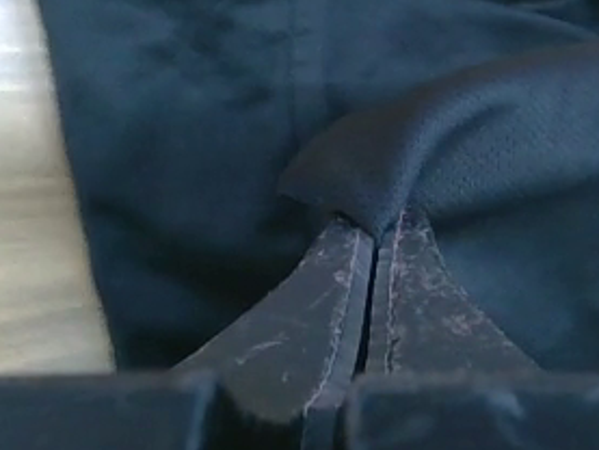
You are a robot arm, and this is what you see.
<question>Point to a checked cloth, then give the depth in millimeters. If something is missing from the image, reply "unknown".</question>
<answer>unknown</answer>
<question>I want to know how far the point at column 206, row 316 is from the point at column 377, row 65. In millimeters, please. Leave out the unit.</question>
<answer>91</answer>
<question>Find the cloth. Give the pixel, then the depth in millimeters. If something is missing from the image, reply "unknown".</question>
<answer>column 584, row 161, 171 mm</answer>
